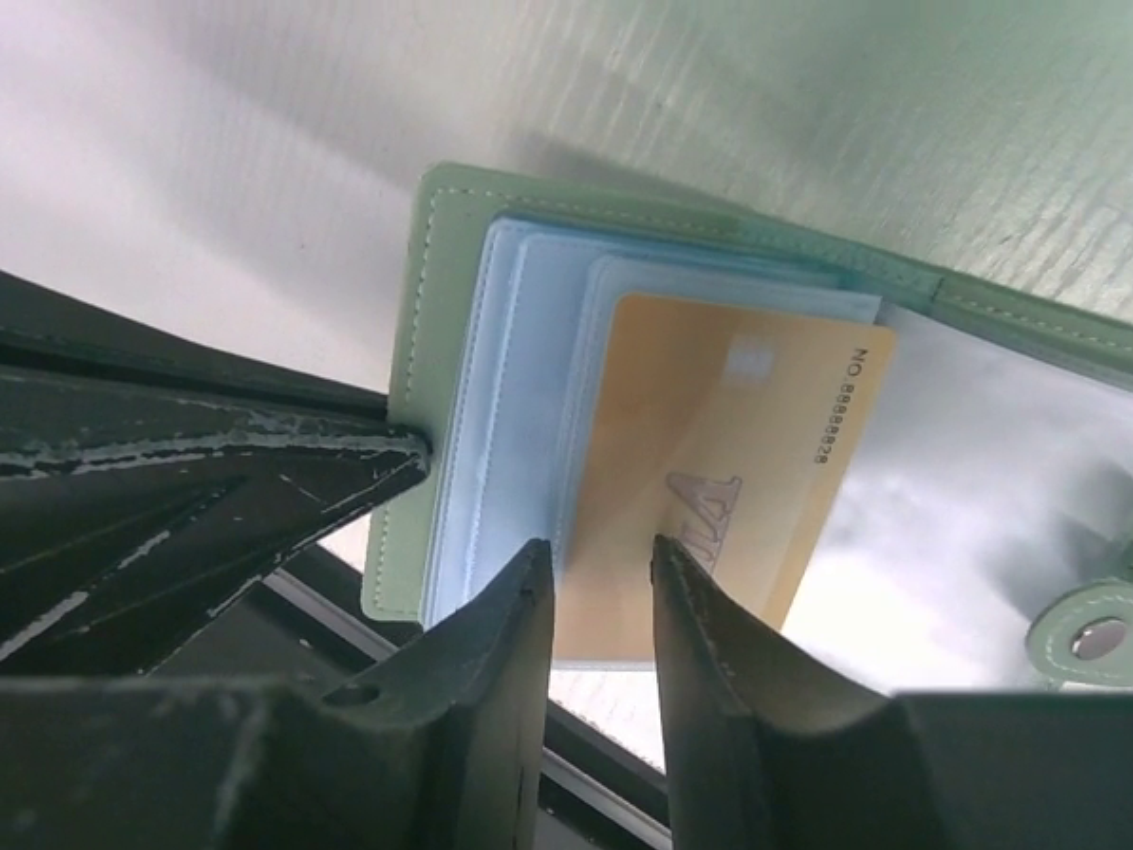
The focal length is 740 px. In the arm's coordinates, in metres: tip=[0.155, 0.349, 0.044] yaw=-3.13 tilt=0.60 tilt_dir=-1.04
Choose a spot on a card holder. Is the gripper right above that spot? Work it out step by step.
Card holder: at (465, 203)
Going straight down, the gripper lands at: (605, 544)
Error right in the image: about -0.017 m
Error up in the image: about 0.066 m
Image right, in the arm's axes = (cos(yaw), sin(yaw)) = (cos(-3.13), sin(-3.13)) = (-1.000, -0.012)
Image up, in the arm's axes = (-sin(yaw), cos(yaw)) = (0.012, -1.000)
Move = error right * image right + error up * image up = -0.017 * (-1.000, -0.012) + 0.066 * (0.012, -1.000) = (0.018, -0.066) m
Goal = tip + move = (0.155, 0.349) + (0.018, -0.066) = (0.173, 0.283) m
Length of the move = sqrt(0.018^2 + (-0.066)^2) = 0.068 m
Lined up (within 0.02 m)? 0.068 >= 0.02, so no
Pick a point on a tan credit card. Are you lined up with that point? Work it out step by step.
Tan credit card: at (731, 408)
Going straight down, the gripper lands at: (605, 544)
Error right in the image: about 0.023 m
Error up in the image: about 0.029 m
Image right, in the arm's axes = (cos(yaw), sin(yaw)) = (cos(-3.13), sin(-3.13)) = (-1.000, -0.012)
Image up, in the arm's axes = (-sin(yaw), cos(yaw)) = (0.012, -1.000)
Move = error right * image right + error up * image up = 0.023 * (-1.000, -0.012) + 0.029 * (0.012, -1.000) = (-0.023, -0.029) m
Goal = tip + move = (0.155, 0.349) + (-0.023, -0.029) = (0.132, 0.320) m
Length of the move = sqrt((-0.023)^2 + (-0.029)^2) = 0.037 m
Lined up (within 0.02 m)? 0.037 >= 0.02, so no
